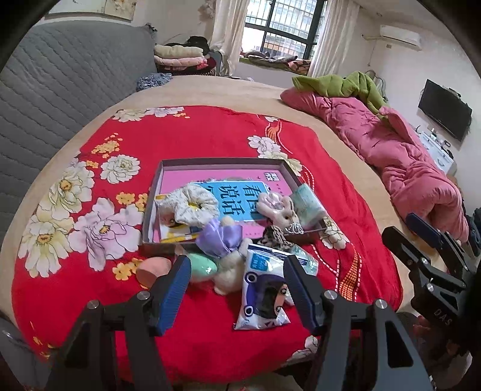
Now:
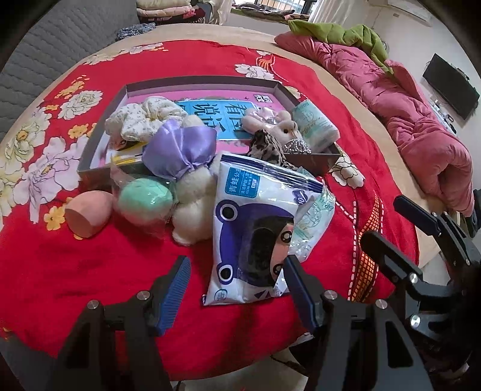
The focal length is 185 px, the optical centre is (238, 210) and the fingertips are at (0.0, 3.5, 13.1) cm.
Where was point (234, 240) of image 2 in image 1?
[254, 293]
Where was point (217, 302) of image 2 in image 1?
[242, 328]
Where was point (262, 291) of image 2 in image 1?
[269, 321]
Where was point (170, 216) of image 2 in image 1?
[212, 277]
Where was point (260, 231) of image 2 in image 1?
[269, 288]
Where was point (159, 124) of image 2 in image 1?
[201, 214]
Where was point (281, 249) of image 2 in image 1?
[280, 297]
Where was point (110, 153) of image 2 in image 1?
[164, 229]
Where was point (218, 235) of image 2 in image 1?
[245, 290]
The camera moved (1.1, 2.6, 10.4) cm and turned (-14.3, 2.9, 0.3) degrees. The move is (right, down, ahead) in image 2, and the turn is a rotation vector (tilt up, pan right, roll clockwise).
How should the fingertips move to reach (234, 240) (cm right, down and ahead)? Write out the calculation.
Match in image 1: (254, 293)
Lens distortion: too large to triangulate
Depth by eye ≈ 12.3 cm
Right of the camera = (x - centre x) × depth / focal length = (234 - 238) × 12.3 / 185 = -0.3 cm
Down from the camera = (y - centre y) × depth / focal length = (240 - 210) × 12.3 / 185 = 2.0 cm
From the fingertips = (right, down, depth) - fingertips = (-0.3, 2.0, 12.3) - (0.0, 3.5, 13.1) = (-0.3, -1.5, -0.8) cm
Between the fingers? maybe
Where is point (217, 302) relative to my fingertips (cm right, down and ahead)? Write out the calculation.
Match in image 1: (242, 328)
Lens distortion: too large to triangulate
Depth by eye ≈ 12.9 cm
Right of the camera ≈ -1.6 cm
Down from the camera ≈ 7.1 cm
From the fingertips = (right, down, depth) - fingertips = (-1.6, 7.1, 12.9) - (0.0, 3.5, 13.1) = (-1.6, 3.6, -0.2) cm
Between the fingers? no
